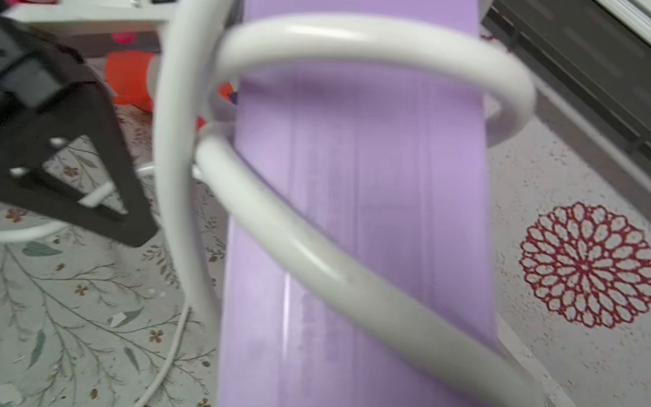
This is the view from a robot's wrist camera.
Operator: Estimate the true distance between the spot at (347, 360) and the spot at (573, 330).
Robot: approximately 0.632 metres
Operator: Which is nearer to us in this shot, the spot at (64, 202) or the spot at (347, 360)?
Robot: the spot at (347, 360)
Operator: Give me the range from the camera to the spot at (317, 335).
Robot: approximately 0.072 metres
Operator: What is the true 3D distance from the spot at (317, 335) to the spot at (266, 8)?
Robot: approximately 0.060 metres
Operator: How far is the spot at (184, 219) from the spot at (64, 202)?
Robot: approximately 0.141 metres
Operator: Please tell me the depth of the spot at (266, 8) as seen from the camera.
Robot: approximately 0.083 metres
